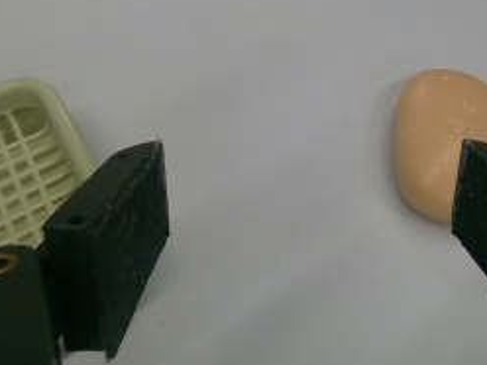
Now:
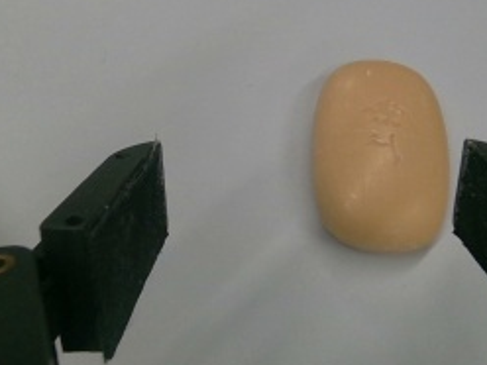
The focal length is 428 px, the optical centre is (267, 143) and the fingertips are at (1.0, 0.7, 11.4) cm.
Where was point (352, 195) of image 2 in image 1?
[432, 171]
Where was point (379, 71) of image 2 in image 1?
[455, 77]
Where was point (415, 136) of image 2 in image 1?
[485, 130]
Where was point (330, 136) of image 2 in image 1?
[414, 124]
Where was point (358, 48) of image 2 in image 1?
[430, 62]
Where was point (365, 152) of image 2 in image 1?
[444, 138]
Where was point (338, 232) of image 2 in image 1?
[418, 204]
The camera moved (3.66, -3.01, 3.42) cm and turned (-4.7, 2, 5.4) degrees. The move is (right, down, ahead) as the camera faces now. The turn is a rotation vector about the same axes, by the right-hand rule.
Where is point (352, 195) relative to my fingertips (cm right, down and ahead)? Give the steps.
Match in image 1: (432, 171)
Lens distortion: small
With the camera's turn undone = (432, 171) rotated by (4.7, -2, -5.4) degrees = (415, 121)
Shift in y = 121 - 195 = -74 px
Pixels from centre = 121 - 143 = -22 px
Depth = (focal length * move down - pixels from centre * move ahead) / shift = (428 * (-3.01) - (-22) * 3.42) / (-74) = (-1288.28 - (-75.24)) / (-74) = -1213.04 / (-74) = 16.4 cm
Right of the camera = (x - centre x) * depth / focal length = (352 - 267) * 16.4 / 428 = 3.3 cm
Down from the camera = (y - centre y) * depth / focal length = (195 - 143) * 16.4 / 428 = 2.0 cm
Offset = (right, down, depth) - fingertips = (3.3, 2.0, 16.4) - (1.0, 0.7, 11.4) = (2.3, 1.3, 5.0) cm
Would the fingertips close on that exact spot? no
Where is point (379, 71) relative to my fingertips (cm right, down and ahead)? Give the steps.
Match in image 1: (455, 77)
Lens distortion: small
With the camera's turn undone = (455, 77) rotated by (4.7, -2, -5.4) degrees = (432, 25)
Shift in x = 432 - 379 = 53 px
Pixels from centre = 432 - 267 = 165 px
Depth = (focal length * move right - pixels from centre * move ahead) / shift = (428 * 3.66 - 165 * 3.42) / 53 = (1566.48 - 564.3) / 53 = 1002.18 / 53 = 18.9 cm
Right of the camera = (x - centre x) * depth / focal length = (379 - 267) * 18.9 / 428 = 4.9 cm
Down from the camera = (y - centre y) * depth / focal length = (71 - 143) * 18.9 / 428 = -3.2 cm
Offset = (right, down, depth) - fingertips = (4.9, -3.2, 18.9) - (1.0, 0.7, 11.4) = (3.9, -3.9, 7.5) cm
Would the fingertips close on that exact spot? no
